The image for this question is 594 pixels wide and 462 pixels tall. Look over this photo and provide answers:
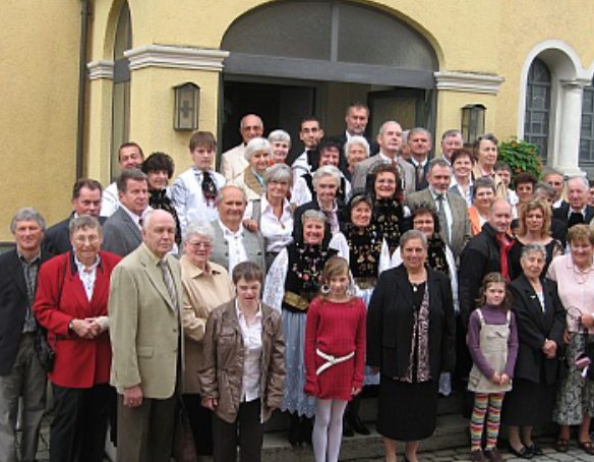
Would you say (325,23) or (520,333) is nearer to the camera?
(520,333)

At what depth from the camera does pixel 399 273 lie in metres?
6.66

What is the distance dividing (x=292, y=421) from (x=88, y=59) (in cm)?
619

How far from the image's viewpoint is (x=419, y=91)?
35.2 ft

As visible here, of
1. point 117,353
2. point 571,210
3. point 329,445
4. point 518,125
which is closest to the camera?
point 117,353

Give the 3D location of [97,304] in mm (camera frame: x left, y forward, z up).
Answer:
(1256, 5792, -464)

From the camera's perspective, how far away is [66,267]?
5795 mm

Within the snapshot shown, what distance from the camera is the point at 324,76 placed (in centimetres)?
1004

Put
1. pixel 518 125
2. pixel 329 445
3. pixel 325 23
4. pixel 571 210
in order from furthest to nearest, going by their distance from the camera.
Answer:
pixel 518 125 → pixel 325 23 → pixel 571 210 → pixel 329 445

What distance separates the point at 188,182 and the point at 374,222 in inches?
60.7

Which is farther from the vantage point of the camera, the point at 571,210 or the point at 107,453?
the point at 571,210

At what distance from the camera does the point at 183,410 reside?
6.11m

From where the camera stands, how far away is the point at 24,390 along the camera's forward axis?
618cm

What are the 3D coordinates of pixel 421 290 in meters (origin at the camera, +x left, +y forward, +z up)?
(-0.90, 6.63, -0.43)

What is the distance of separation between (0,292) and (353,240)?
253 centimetres

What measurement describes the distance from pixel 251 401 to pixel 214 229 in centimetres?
129

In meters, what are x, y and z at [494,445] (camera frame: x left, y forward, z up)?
(-1.53, 7.06, -1.66)

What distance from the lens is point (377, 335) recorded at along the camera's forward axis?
21.8 ft

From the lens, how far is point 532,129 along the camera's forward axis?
14512 millimetres

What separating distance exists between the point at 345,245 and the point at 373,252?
0.34 metres

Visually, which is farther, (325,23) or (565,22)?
(565,22)

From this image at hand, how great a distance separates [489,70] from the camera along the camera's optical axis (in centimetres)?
1085

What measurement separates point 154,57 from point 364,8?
2566 millimetres
